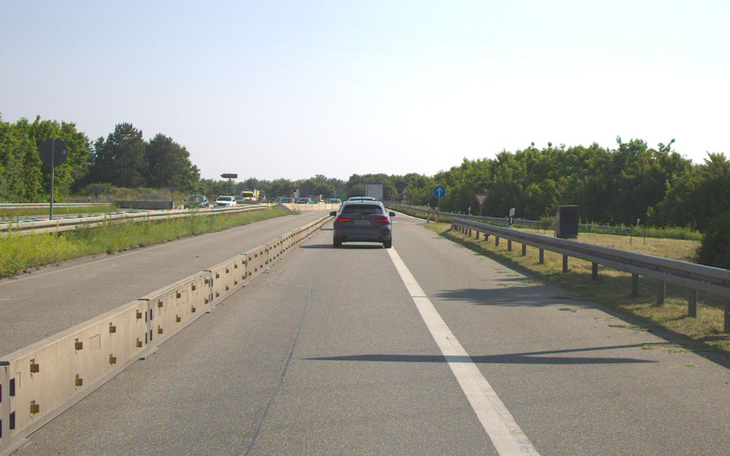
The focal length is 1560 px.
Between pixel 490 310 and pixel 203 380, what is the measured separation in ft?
29.2

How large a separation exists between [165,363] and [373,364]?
1.98 m

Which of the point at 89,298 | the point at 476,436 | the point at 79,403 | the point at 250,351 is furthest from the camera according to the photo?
the point at 89,298

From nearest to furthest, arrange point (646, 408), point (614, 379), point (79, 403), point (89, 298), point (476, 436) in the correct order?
point (476, 436), point (79, 403), point (646, 408), point (614, 379), point (89, 298)

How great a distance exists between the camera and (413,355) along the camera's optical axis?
15.7m

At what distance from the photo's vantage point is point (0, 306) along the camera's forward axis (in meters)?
21.8

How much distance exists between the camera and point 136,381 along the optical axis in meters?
13.4

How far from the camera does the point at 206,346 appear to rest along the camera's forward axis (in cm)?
1653

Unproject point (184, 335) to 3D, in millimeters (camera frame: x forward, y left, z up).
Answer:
(16737, 1932, -1144)

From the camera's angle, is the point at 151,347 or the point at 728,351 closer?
the point at 151,347

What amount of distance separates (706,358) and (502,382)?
3189 mm

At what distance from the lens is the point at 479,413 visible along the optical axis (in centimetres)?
1143

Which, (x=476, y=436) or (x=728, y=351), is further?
(x=728, y=351)

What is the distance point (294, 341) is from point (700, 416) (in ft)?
21.7

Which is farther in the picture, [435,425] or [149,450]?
[435,425]

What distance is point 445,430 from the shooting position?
10.5 metres

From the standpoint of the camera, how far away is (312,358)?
1535 cm

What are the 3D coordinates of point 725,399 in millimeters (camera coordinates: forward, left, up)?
(12332, -2846, -1345)

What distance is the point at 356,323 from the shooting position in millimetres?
19578

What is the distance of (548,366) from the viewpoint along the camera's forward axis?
48.7ft

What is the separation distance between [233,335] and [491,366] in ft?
13.5

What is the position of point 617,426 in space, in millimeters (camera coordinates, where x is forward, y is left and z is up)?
(10892, -1759, -1372)

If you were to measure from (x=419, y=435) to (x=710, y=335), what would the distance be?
8.51m
